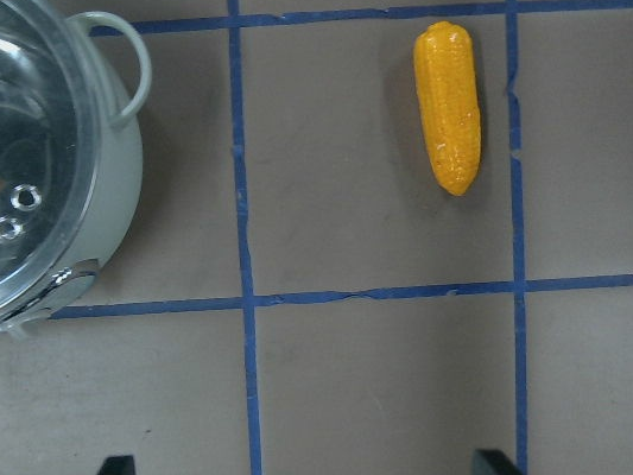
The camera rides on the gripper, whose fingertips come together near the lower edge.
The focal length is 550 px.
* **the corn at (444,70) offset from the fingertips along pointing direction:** 28.6 cm
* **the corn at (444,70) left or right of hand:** Right
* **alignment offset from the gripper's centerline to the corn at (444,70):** Right 13.2 cm and up 18.6 cm
